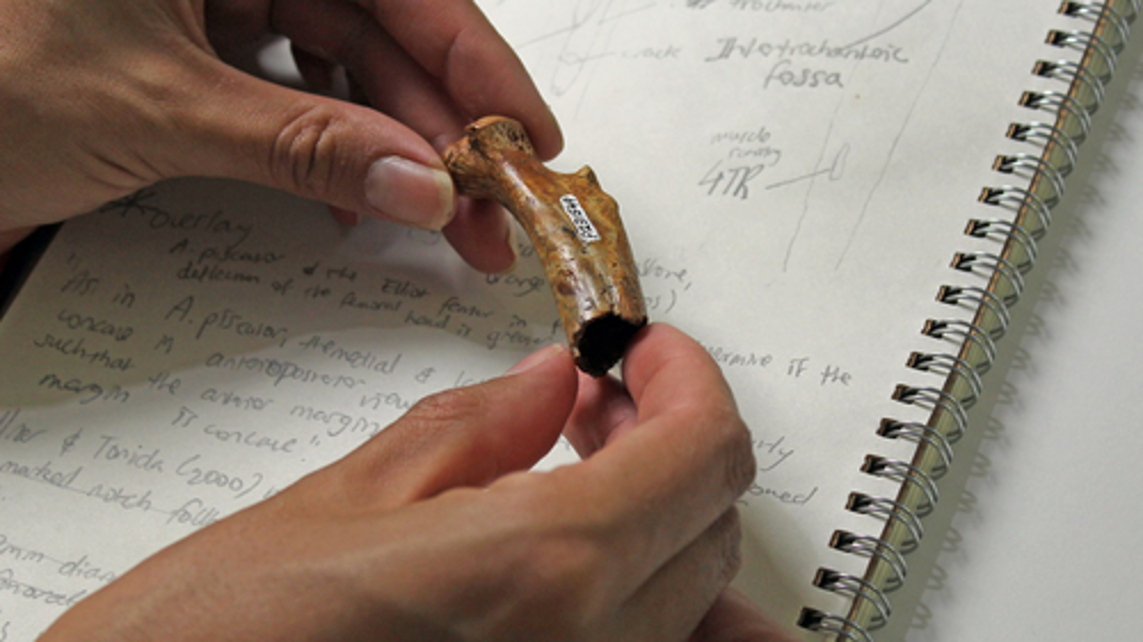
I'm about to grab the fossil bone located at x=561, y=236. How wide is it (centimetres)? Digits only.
1.6
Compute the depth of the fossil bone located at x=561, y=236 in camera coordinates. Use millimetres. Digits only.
247
